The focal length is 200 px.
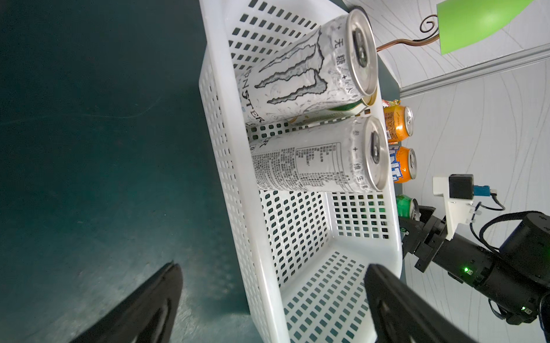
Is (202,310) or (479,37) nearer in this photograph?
(202,310)

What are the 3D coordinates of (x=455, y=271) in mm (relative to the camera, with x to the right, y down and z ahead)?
(274, 141, 302)

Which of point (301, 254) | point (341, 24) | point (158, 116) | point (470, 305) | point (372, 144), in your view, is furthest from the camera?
point (470, 305)

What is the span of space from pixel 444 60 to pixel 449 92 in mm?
116

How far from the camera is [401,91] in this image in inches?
31.10

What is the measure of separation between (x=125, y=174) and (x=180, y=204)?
0.167 ft

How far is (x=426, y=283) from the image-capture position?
2.210ft

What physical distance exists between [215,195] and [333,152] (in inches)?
5.29

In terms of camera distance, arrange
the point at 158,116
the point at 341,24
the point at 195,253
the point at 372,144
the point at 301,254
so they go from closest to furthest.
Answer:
the point at 341,24, the point at 372,144, the point at 158,116, the point at 195,253, the point at 301,254

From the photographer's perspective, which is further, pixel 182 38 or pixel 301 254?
pixel 301 254

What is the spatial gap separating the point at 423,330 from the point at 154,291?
0.312ft

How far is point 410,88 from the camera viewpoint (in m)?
0.763

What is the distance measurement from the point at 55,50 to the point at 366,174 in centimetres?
23.1

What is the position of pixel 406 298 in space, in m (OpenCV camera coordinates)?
(0.046, 0.042, 0.071)

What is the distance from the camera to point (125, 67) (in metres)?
0.161

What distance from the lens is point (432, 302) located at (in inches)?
25.94

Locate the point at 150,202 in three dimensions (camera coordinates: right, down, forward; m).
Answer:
(-0.109, 0.025, 0.171)

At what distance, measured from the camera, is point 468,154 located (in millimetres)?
641

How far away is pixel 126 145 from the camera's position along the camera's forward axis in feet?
0.526

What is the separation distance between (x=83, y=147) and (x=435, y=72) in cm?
95.0

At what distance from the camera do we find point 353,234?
330 millimetres

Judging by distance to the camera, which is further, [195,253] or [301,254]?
[301,254]

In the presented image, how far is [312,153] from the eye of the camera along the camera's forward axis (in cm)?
15.2
